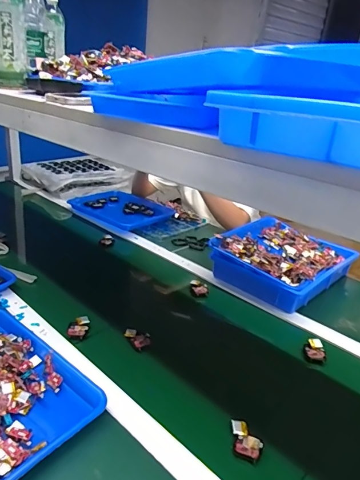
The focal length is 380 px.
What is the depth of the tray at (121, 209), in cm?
135.1
